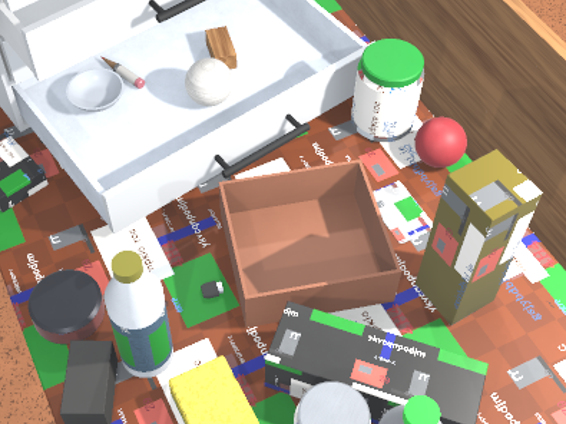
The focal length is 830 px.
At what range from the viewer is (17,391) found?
1.622 m

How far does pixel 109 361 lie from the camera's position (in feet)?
2.917

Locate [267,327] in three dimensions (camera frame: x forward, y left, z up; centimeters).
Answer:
(97.4, 1.9, -13.5)

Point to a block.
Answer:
[221,46]

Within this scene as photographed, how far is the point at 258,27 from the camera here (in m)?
1.261

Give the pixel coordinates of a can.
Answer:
[66,307]

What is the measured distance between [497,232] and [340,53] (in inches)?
18.24

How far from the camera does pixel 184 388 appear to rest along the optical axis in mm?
888

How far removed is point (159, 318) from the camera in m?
0.851

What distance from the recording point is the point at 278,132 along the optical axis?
1.122 meters

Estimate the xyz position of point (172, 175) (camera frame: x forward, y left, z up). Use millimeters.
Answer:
(1029, 138, 45)

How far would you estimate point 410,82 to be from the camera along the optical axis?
1.060m

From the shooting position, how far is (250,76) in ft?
3.937
